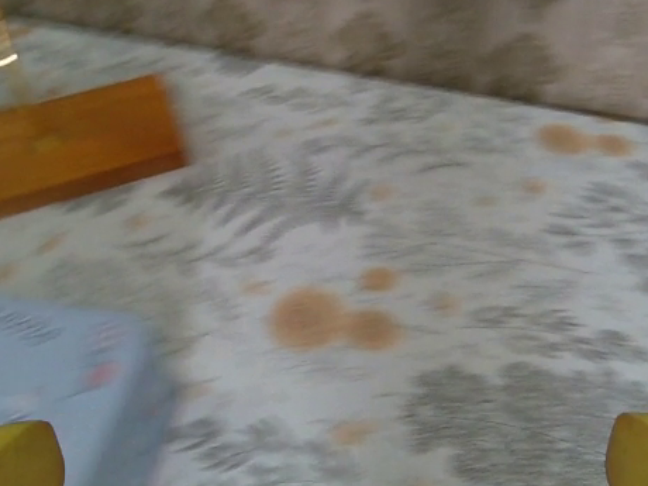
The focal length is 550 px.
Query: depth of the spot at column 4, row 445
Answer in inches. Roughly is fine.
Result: Roughly 3 in from the viewpoint.
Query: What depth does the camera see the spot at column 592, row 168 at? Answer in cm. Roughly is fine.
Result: 43 cm.
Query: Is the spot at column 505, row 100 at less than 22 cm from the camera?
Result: no
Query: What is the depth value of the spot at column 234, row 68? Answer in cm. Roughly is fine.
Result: It's 54 cm away.
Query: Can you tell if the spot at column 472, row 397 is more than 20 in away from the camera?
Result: no
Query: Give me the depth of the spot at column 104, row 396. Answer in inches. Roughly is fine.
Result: The camera is 9 in from the spot at column 104, row 396.
